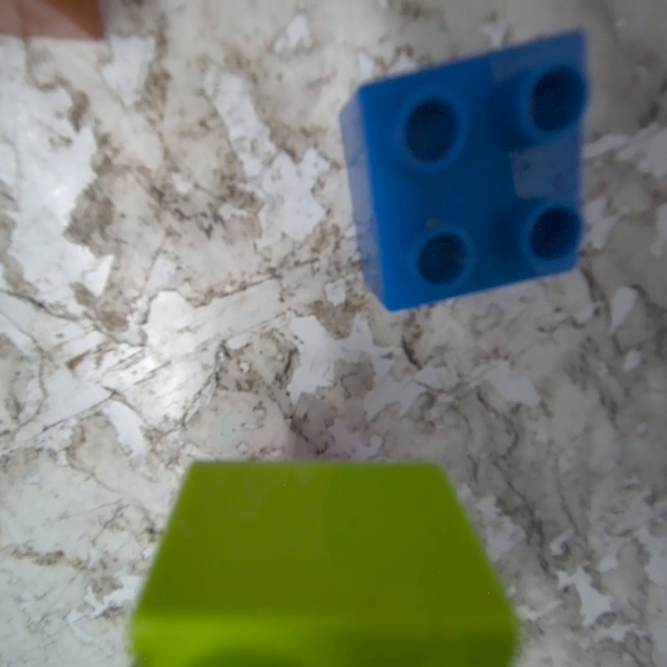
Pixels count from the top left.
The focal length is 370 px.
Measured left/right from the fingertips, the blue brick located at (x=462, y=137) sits 0.8 inches to the right.
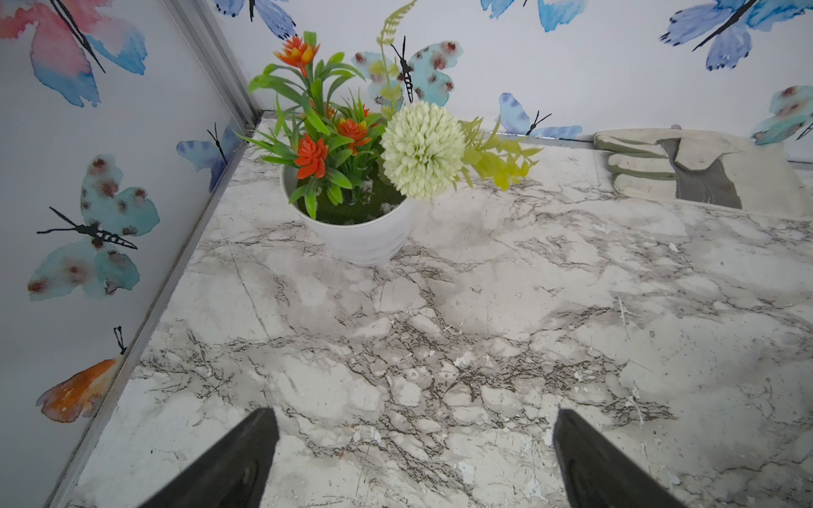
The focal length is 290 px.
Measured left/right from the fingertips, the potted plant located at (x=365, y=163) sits 1.5 inches to the left.
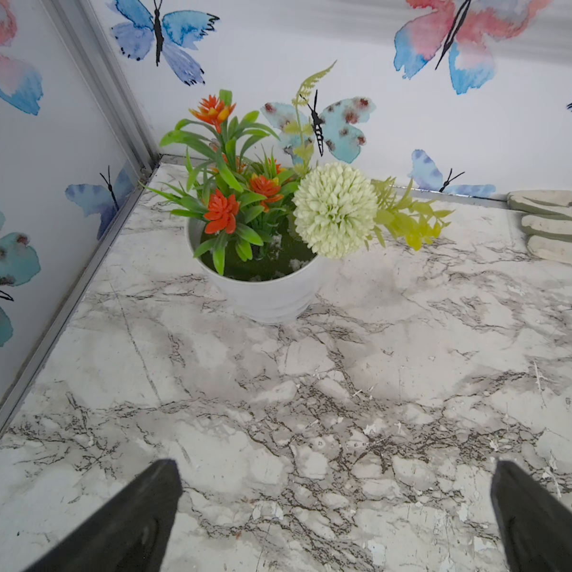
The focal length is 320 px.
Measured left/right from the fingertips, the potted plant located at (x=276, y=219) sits 1.7 inches to the left.
